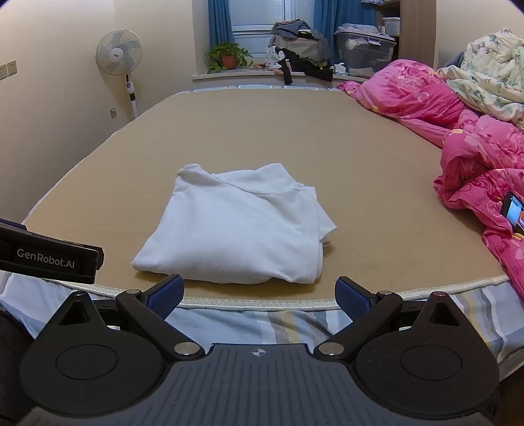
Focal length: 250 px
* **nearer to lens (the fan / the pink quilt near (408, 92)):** The pink quilt.
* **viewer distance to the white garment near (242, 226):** 34 centimetres.
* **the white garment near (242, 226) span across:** 27 centimetres.
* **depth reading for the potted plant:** 197 centimetres.
